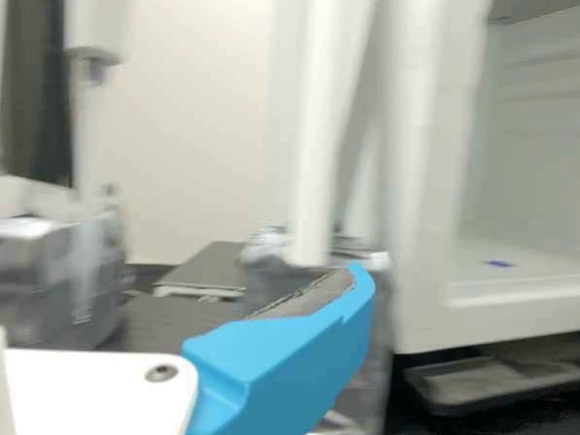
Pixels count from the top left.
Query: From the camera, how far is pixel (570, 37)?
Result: approximately 45.3cm
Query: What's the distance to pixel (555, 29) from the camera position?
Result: approximately 47.0cm
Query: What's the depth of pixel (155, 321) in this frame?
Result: approximately 42.4cm
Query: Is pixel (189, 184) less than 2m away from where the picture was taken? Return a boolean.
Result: true
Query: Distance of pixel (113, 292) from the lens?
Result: approximately 38.7cm
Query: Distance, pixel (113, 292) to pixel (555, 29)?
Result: approximately 53.7cm
